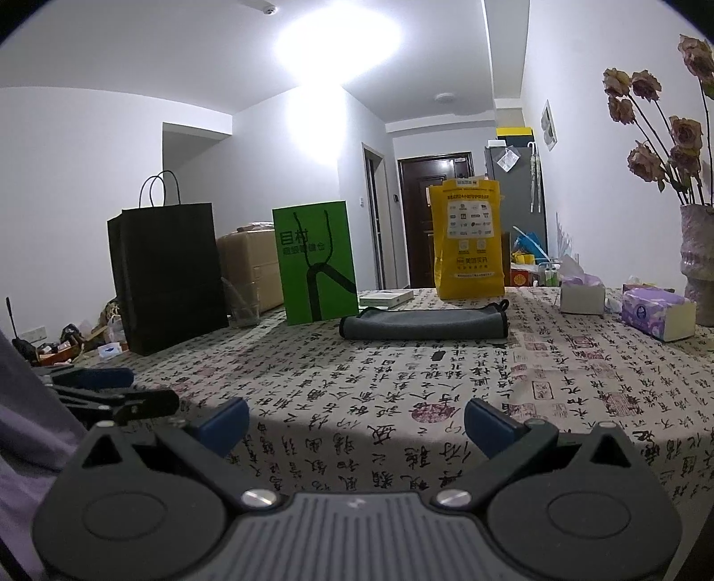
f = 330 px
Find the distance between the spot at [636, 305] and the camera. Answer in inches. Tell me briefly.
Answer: Maybe 17.2 inches.
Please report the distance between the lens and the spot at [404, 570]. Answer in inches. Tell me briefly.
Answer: 1.5 inches or so.
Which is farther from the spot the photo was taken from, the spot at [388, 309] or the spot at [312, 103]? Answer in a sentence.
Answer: The spot at [312, 103] is the more distant one.
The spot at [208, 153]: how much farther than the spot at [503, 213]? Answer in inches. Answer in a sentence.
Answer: I'd say 20.2 inches.
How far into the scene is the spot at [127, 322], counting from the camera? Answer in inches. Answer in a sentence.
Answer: The depth is 25.2 inches.
